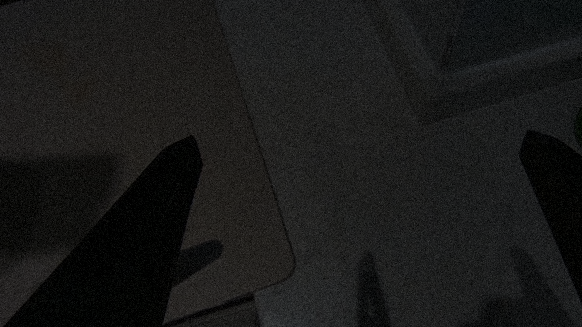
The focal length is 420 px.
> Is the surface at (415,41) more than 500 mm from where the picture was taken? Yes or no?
No.
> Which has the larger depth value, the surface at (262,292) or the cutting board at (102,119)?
the cutting board at (102,119)
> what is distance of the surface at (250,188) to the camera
Estimated at 346 mm.
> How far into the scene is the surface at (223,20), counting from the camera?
Looks like 433 mm.
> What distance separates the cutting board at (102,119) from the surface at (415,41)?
Around 287 mm.
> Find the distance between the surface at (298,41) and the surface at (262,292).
Around 237 mm, point to point.
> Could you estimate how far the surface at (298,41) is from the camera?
Maybe 409 mm.
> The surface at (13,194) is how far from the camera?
I'd estimate 373 mm.
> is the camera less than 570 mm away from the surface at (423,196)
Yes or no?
Yes.
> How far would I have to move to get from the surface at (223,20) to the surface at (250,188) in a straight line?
About 192 mm.
